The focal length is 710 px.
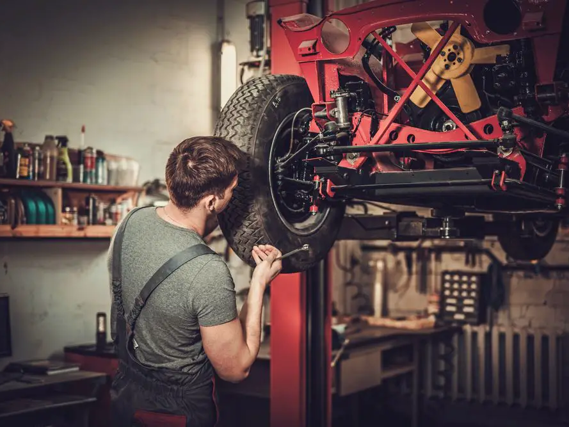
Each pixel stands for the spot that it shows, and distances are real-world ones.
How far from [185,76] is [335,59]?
143 inches

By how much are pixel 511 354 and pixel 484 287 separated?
0.59 meters

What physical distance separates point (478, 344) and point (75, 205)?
3547 mm

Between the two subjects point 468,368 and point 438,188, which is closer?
point 438,188

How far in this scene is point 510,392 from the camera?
228 inches

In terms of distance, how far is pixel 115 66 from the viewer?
5.27m

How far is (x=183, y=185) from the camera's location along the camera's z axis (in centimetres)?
210

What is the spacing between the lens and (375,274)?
267 inches

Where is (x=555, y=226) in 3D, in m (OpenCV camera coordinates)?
(1.66, 0.08, 4.35)

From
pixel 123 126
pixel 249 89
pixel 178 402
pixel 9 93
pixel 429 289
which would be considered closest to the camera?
pixel 178 402

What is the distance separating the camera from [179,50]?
586 cm

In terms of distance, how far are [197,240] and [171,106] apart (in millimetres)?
3865

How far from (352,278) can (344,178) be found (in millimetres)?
4738

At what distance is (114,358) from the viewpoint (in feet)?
14.7

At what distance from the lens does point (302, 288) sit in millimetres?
3574

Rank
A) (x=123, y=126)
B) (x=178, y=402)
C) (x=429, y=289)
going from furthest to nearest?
1. (x=429, y=289)
2. (x=123, y=126)
3. (x=178, y=402)

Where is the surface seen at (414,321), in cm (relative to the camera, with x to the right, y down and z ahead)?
(106, 88, 579)

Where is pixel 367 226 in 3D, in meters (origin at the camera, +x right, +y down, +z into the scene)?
(0.40, 0.06, 3.38)

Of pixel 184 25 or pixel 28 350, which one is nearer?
pixel 28 350

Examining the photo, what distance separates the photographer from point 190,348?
214cm

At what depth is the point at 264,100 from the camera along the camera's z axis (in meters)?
2.49

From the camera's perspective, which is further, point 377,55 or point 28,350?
point 28,350

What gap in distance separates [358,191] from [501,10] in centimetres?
74
